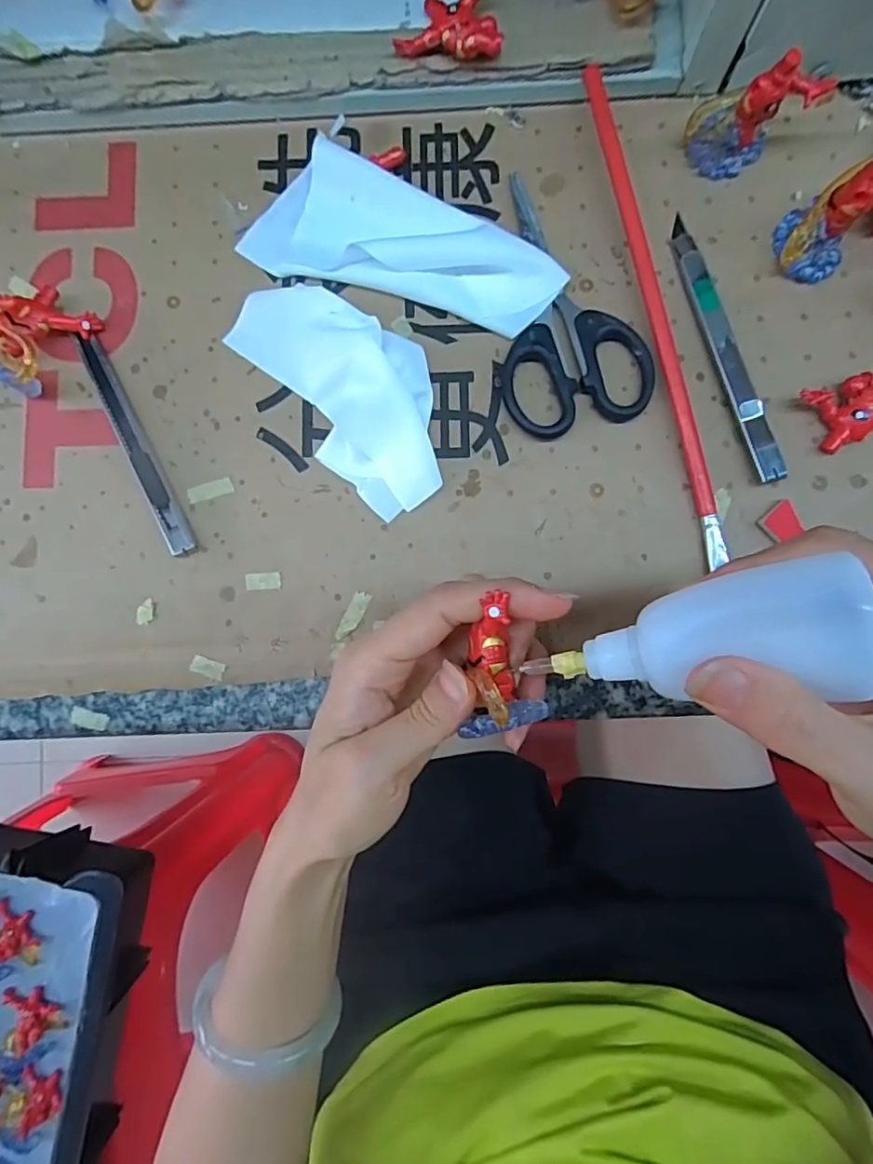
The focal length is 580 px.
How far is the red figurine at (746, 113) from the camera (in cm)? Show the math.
Opposite edges: (689, 166), (801, 69)
Actual span across the view: about 6.6 cm
Span in pixels = sqrt((801 - 689)^2 + (166 - 69)^2) = 148 px
Depth = focal length * actual span / span in pixels = 580 * 6.6 / 148 = 25.9 cm
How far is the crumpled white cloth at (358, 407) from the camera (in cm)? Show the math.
Opposite edges: (257, 291), (425, 502)
Actual span across the view: about 12.1 cm
Span in pixels = sqrt((425 - 257)^2 + (502 - 291)^2) = 270 px
Depth = focal length * actual span / span in pixels = 580 * 12.1 / 270 = 26.0 cm
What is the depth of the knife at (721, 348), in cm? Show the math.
Opposite edges: (673, 223), (776, 482)
Actual span across the view: about 12.7 cm
Span in pixels = sqrt((776 - 673)^2 + (482 - 223)^2) = 279 px
Depth = focal length * actual span / span in pixels = 580 * 12.7 / 279 = 26.4 cm
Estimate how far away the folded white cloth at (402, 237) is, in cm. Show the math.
Opposite edges: (280, 195), (531, 323)
Actual span across the view: about 13.3 cm
Span in pixels = sqrt((531 - 280)^2 + (323 - 195)^2) = 282 px
Depth = focal length * actual span / span in pixels = 580 * 13.3 / 282 = 27.4 cm
